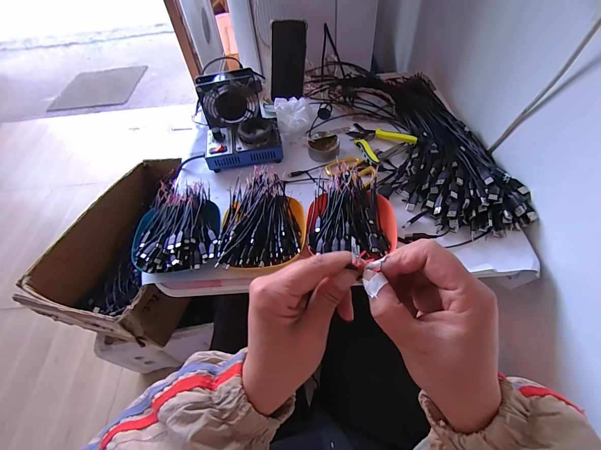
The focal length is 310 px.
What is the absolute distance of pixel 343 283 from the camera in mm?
230

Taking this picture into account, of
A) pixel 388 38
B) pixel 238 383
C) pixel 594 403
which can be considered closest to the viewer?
pixel 238 383

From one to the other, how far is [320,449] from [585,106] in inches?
20.34

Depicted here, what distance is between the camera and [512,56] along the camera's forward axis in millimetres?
494

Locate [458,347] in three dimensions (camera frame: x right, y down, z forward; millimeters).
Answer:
(98, 76, 191)

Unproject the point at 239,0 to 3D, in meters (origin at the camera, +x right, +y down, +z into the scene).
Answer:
(-0.155, -0.573, 0.783)

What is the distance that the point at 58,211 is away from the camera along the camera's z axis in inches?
48.75

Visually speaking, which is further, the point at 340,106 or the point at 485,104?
the point at 340,106

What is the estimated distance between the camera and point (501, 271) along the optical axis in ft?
1.45

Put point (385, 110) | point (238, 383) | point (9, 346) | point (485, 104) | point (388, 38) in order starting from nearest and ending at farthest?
1. point (238, 383)
2. point (485, 104)
3. point (385, 110)
4. point (9, 346)
5. point (388, 38)

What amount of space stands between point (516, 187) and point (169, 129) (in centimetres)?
154.1

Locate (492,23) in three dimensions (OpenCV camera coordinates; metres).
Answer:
(0.335, -0.353, 0.538)

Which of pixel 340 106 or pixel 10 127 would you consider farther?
pixel 10 127

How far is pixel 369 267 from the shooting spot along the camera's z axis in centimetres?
21.9

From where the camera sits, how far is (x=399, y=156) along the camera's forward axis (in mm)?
598

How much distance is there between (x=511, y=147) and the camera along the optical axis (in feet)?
1.65

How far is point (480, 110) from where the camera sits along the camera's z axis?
0.59 m

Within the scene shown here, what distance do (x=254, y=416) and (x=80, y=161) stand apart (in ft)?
5.39

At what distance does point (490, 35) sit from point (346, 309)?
58.2 cm

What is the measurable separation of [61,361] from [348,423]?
930mm

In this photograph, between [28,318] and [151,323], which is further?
[28,318]

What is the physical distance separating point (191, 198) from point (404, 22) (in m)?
0.88

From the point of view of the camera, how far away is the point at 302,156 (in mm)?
632
